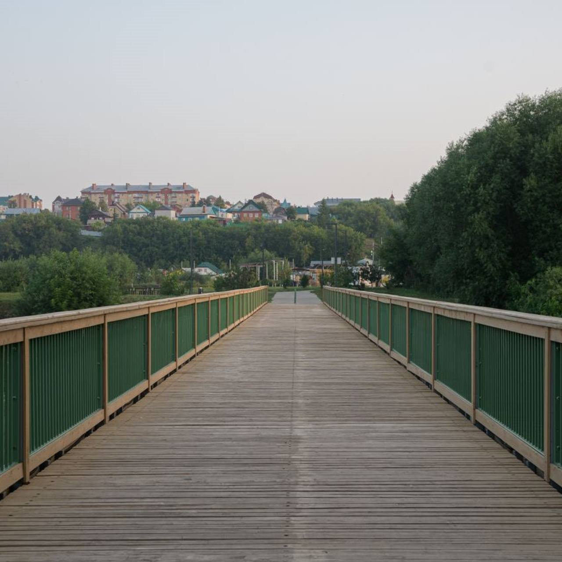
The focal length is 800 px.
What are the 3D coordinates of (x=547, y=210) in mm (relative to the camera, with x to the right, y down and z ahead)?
(14152, -3739, 42438)

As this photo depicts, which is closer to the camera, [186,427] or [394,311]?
[186,427]

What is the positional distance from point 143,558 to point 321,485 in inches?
66.8

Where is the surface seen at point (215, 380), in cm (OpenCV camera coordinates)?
(-93, 140, 1128)

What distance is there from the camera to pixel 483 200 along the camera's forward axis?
43594 millimetres

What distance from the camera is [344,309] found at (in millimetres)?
28141

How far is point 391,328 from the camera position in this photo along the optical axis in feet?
46.3

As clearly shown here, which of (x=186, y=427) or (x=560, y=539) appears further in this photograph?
(x=186, y=427)

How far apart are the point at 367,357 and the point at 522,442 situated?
334 inches

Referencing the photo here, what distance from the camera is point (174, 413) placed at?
8.44 meters

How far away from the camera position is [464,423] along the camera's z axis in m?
7.75

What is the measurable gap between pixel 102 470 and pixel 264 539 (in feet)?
6.64

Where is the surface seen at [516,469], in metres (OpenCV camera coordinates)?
(1.73, 1.38, 5.85)

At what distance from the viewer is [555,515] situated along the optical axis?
15.5ft

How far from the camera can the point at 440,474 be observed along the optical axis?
225 inches

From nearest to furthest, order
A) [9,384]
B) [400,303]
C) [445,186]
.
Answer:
[9,384] → [400,303] → [445,186]

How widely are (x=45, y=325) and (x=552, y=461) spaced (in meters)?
3.64

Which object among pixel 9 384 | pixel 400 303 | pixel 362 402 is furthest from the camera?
pixel 400 303

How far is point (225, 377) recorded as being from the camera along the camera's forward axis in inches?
456

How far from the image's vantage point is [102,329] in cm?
749

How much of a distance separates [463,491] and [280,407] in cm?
370

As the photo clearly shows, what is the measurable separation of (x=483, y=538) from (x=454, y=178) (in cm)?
4281

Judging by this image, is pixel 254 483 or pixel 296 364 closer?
pixel 254 483
